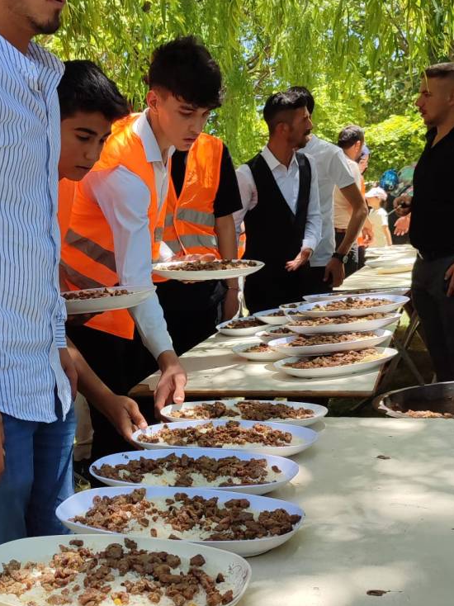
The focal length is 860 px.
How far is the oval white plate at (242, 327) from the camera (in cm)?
397.1
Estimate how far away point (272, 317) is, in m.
4.164
